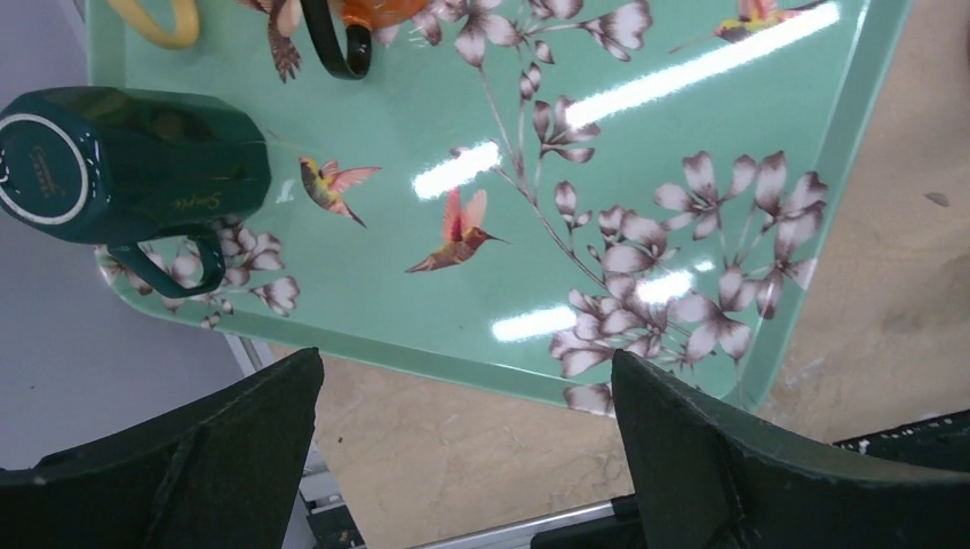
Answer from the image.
Operator: Viewed in portrait after an anticlockwise quarter-turn, does the yellow mug seen at [173, 40] lie toward the top or bottom?
Robot: Bottom.
Operator: Which sideways direction, left or right, would not bring the gripper nearer to the dark green mug seen at [133, 165] as the camera sees it?
Robot: Right.
Operator: If this photo were flipped top to bottom, which half would the dark green mug seen at [133, 165] appear in, right or left?
Robot: Left.
